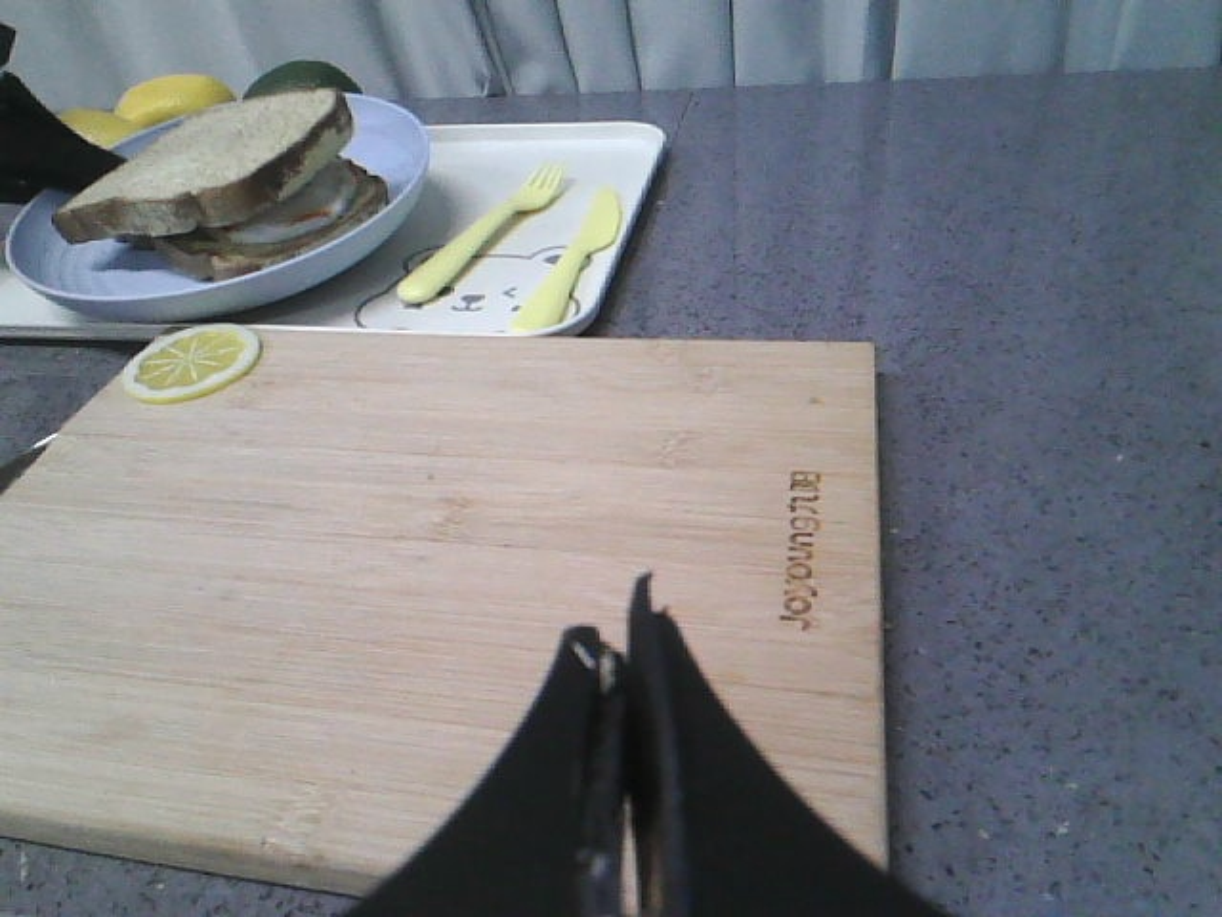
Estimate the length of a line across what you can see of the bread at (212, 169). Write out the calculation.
Actual span ≈ 15.5 cm
Endpoints: (63, 236), (348, 110)
Span in the image = √((348 - 63)² + (236 - 110)²) = 312 px
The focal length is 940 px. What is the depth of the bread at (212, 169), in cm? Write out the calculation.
Distance = focal length · actual span / span in the image = 940 · 15.5 / 312 = 46.7 cm
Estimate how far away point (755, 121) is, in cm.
64.0
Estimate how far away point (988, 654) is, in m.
0.278
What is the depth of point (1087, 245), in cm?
46.2
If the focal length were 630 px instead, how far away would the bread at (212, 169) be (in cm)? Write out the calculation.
Distance = focal length · actual span / span in the image = 630 · 15.5 / 312 = 31.3 cm
